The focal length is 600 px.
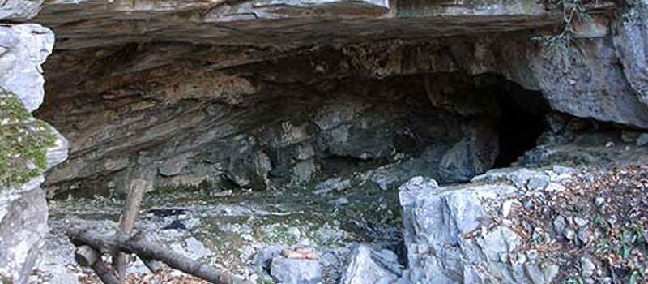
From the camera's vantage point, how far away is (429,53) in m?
8.53

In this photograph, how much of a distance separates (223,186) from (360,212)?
3089 mm

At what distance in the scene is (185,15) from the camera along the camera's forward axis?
5.55 metres

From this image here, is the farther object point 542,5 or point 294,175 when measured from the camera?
point 294,175

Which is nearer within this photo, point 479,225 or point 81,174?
point 479,225

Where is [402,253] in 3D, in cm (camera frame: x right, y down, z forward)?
(85, 120, 648)

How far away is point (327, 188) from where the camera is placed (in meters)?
10.3

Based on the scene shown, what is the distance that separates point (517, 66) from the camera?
757 centimetres

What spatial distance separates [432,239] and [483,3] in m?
2.41

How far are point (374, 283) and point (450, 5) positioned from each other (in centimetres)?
286

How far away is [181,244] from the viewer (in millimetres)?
6582

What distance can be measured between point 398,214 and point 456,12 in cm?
327

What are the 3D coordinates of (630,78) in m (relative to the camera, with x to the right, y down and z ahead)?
(3.21, -0.66, 6.29)

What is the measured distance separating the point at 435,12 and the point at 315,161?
5236 millimetres

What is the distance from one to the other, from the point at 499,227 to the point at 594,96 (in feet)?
8.00

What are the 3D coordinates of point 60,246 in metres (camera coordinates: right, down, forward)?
(-2.73, 1.08, 6.23)

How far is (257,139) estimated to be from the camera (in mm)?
10617

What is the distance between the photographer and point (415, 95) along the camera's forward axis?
33.8 ft

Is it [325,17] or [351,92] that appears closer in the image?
[325,17]

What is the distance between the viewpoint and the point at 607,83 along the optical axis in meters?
6.69

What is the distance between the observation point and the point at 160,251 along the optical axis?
371cm
